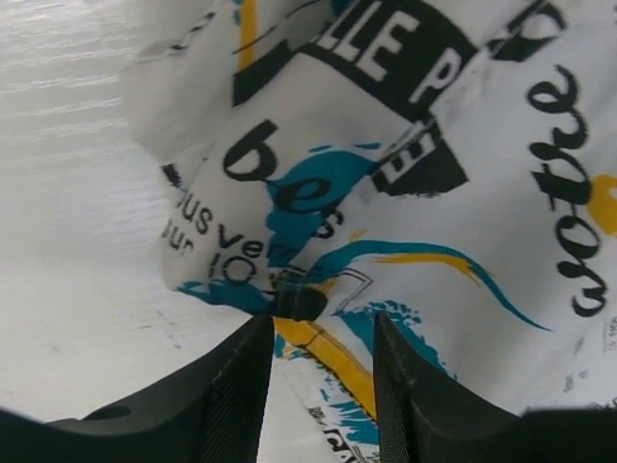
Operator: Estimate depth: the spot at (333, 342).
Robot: about 18.0 cm
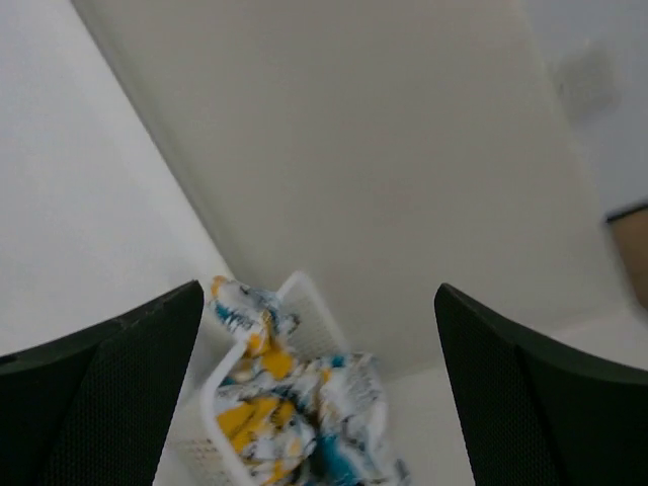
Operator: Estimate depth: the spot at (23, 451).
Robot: about 6.9 cm
